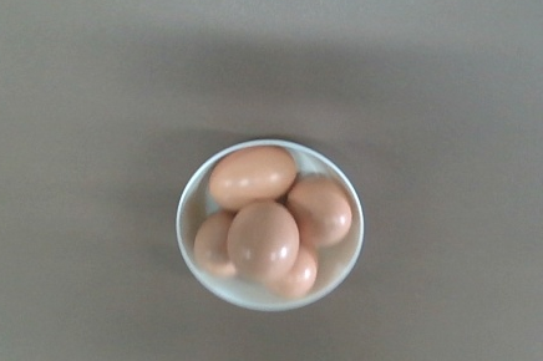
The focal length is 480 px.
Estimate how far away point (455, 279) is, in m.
0.371
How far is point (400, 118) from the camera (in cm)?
32.5
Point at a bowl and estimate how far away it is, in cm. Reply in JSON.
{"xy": [335, 259], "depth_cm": 32.4}
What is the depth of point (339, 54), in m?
0.310
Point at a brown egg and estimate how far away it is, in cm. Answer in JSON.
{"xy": [255, 172], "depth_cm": 30.1}
